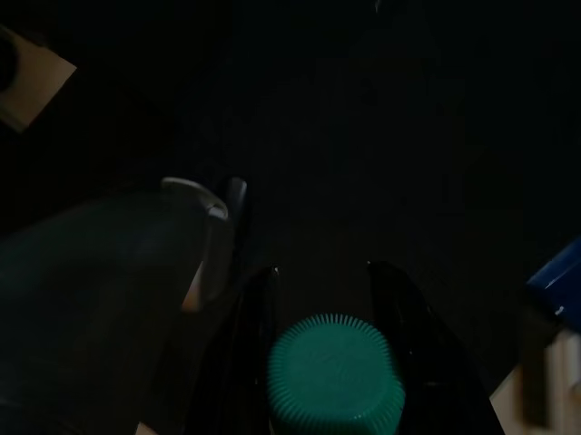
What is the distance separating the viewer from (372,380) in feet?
0.217

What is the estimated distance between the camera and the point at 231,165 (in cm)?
59.0

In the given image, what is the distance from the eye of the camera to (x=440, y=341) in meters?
0.069

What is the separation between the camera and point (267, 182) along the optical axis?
1.976 feet

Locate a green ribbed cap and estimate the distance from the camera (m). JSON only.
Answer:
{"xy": [336, 372], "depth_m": 0.067}

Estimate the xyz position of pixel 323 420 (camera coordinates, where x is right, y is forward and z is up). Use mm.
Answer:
(6, 62, -35)

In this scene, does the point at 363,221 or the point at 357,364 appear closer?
the point at 357,364

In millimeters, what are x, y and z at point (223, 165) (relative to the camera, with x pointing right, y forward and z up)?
(-107, 587, 78)

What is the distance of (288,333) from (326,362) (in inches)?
0.40

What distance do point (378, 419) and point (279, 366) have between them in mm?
19

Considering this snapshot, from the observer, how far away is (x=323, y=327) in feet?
0.246

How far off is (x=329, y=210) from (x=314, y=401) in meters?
0.560

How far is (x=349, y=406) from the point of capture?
0.206 ft

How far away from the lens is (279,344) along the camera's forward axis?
0.240ft

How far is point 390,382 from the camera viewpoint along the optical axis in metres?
0.066

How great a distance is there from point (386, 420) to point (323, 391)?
0.038 ft
